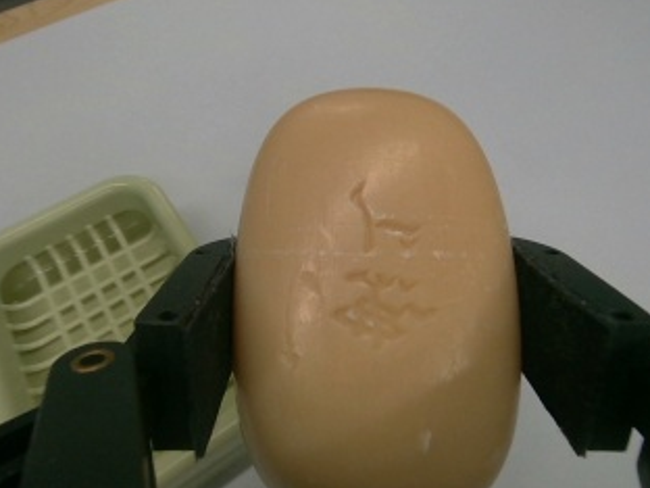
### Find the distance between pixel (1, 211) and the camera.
0.224 m

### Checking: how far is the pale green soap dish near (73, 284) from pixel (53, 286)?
0.009 m

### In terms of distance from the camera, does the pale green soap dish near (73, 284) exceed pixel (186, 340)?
yep

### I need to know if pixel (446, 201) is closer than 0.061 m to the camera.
nope

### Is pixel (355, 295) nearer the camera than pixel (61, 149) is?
yep

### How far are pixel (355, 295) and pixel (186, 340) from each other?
0.028 m

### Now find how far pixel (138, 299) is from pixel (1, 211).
0.105 m

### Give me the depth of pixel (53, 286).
0.185 m

